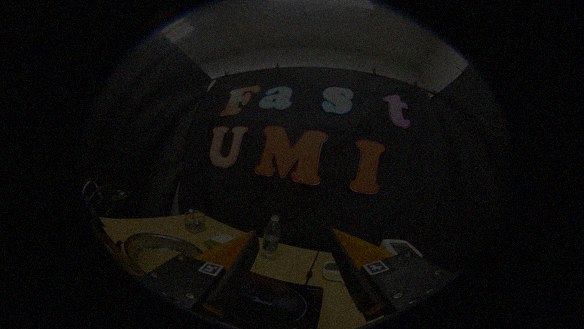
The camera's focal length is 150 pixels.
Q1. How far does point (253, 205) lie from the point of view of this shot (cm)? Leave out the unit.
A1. 76.1

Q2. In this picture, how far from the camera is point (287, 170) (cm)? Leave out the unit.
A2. 73.2

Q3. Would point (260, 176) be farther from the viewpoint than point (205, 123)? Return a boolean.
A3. false

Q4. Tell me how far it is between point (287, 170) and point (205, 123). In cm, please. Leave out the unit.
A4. 75.7

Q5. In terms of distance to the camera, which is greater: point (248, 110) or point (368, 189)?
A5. point (248, 110)

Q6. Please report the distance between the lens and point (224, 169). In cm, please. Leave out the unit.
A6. 82.0

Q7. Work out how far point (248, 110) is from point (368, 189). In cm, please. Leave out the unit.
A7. 86.4

